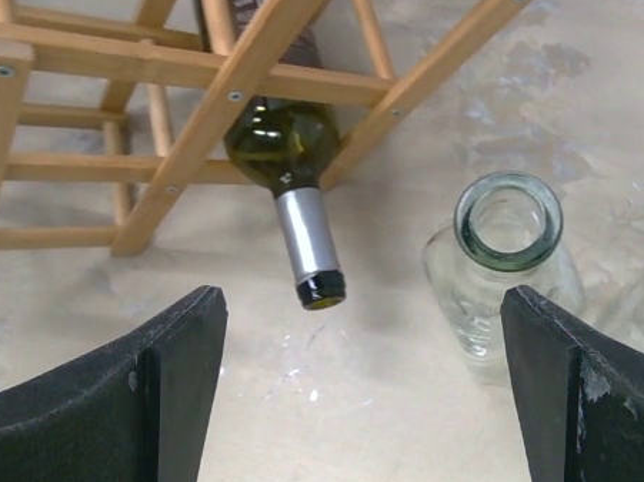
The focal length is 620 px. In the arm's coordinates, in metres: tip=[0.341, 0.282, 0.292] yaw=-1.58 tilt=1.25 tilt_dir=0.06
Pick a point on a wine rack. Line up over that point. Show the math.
Wine rack: pixel (12, 39)
Spot straight below the gripper: (454, 400)
Gap right in the image ≈ -0.157 m
Gap up in the image ≈ 0.127 m
Image right, in the arm's axes = (cos(yaw), sin(yaw)) = (cos(-1.58), sin(-1.58)) = (-0.009, -1.000)
Image up, in the arm's axes = (-sin(yaw), cos(yaw)) = (1.000, -0.009)
Move = gap right * image right + gap up * image up = -0.157 * (-0.009, -1.000) + 0.127 * (1.000, -0.009) = (0.128, 0.156) m
New position = tip + move = (0.341, 0.282) + (0.128, 0.156) = (0.469, 0.438) m
Length of the move = sqrt(0.128^2 + 0.156^2) = 0.202 m
Lined up already (within 0.02 m)? 0.202 >= 0.02, so no
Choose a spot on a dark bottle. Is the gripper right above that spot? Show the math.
Dark bottle: pixel (284, 139)
Spot straight below the gripper: (454, 400)
Gap right in the image ≈ -0.086 m
Gap up in the image ≈ 0.144 m
Image right, in the arm's axes = (cos(yaw), sin(yaw)) = (cos(-1.58), sin(-1.58)) = (-0.009, -1.000)
Image up, in the arm's axes = (-sin(yaw), cos(yaw)) = (1.000, -0.009)
Move = gap right * image right + gap up * image up = -0.086 * (-0.009, -1.000) + 0.144 * (1.000, -0.009) = (0.145, 0.085) m
New position = tip + move = (0.341, 0.282) + (0.145, 0.085) = (0.486, 0.367) m
Length of the move = sqrt(0.145^2 + 0.085^2) = 0.168 m
Lined up (within 0.02 m)? 0.168 >= 0.02, so no
